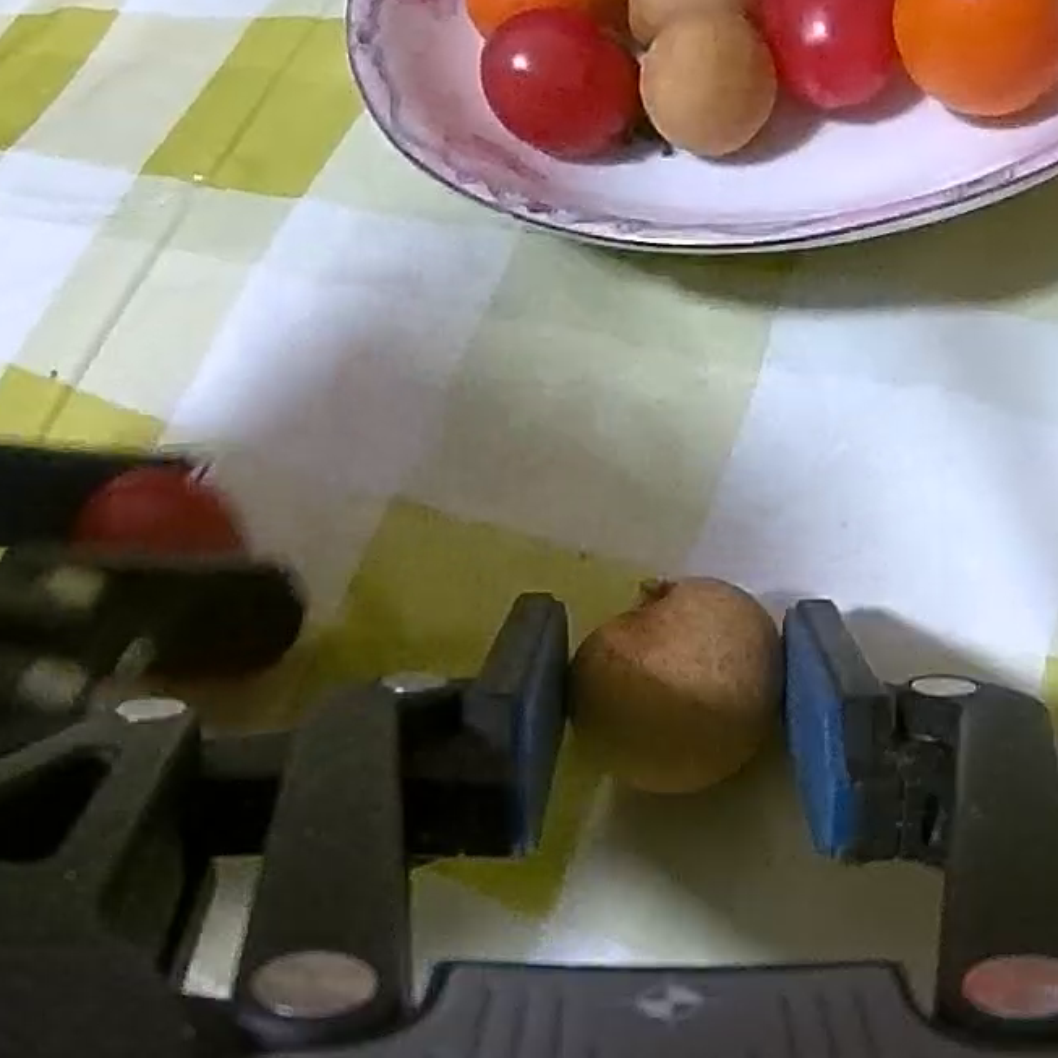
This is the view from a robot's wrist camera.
<question>Not the length, the width: how wide is the brown fruit at column 678, row 681 in millimetres? Digits only.</question>
<answer>26</answer>
<question>What's the distance from my viewpoint to the brown fruit at column 678, row 681 in millimetres? Digits only.</question>
<answer>135</answer>
